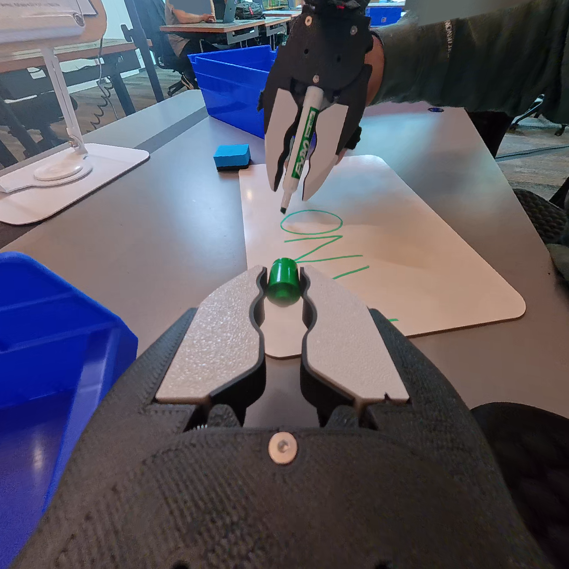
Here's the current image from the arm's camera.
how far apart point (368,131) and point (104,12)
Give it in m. 0.444 meters
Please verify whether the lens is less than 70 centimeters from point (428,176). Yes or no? Yes
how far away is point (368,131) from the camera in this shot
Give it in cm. 47.0 centimeters
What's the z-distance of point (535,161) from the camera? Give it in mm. 1957 millimeters
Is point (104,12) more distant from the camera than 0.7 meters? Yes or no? No
